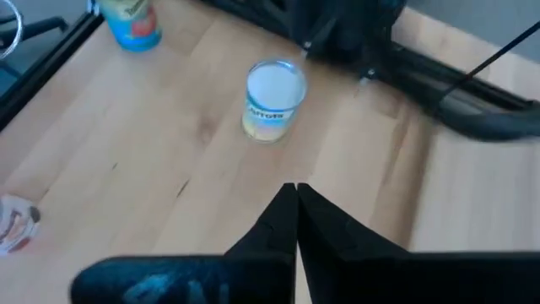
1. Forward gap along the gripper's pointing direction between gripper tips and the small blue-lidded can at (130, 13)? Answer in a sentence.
The approach-axis offset between the TCP and the small blue-lidded can at (130, 13) is 28.3 centimeters.
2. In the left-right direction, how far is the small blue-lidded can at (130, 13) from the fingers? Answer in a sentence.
Laterally, the small blue-lidded can at (130, 13) lies away from the gripper tips by 18.6 centimeters left.
